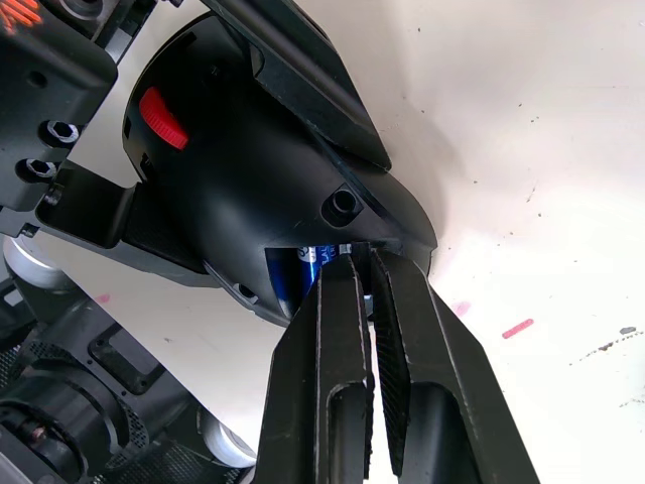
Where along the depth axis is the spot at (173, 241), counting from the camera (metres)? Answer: 0.121 metres
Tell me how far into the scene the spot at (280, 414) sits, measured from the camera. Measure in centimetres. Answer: 5.7 centimetres
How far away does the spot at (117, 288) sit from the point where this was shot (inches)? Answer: 6.9 inches
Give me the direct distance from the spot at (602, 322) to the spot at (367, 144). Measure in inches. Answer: 3.8 inches
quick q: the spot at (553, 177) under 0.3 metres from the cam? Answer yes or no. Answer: yes
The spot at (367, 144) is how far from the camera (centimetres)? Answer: 10.3 centimetres
